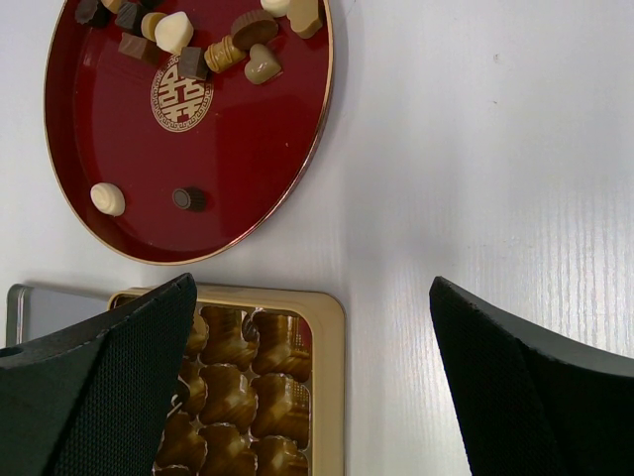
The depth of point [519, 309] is 24.3 cm.
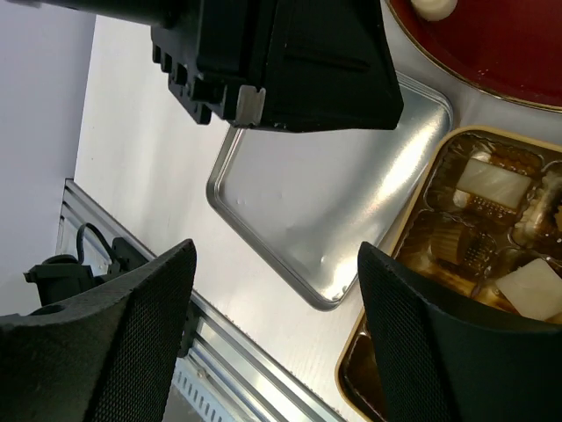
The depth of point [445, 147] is 17.8 cm.
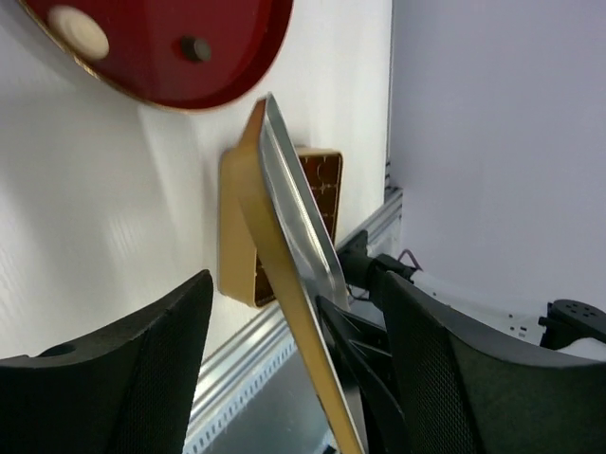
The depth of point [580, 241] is 74.0 cm.
